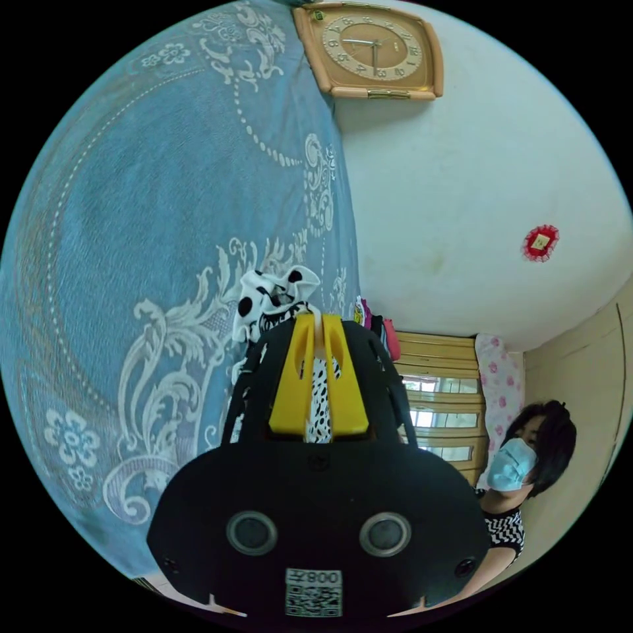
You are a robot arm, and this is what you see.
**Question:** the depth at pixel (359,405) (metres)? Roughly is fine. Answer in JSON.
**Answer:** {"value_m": 0.07}

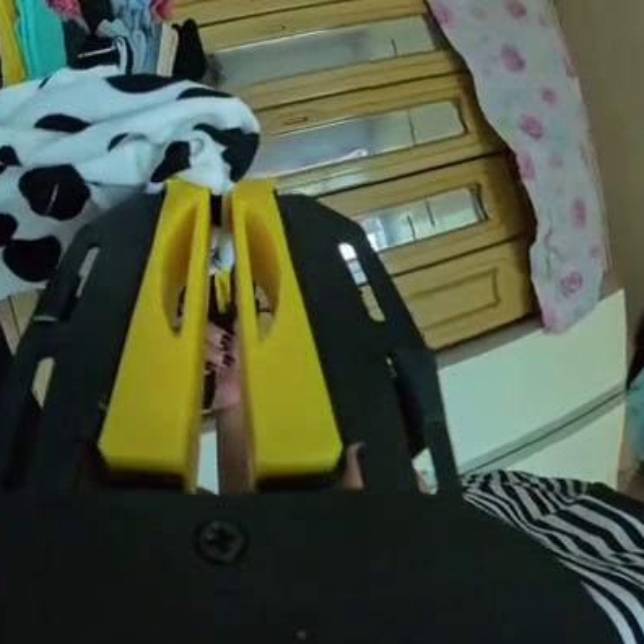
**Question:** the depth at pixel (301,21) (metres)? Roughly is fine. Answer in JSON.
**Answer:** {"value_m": 1.68}

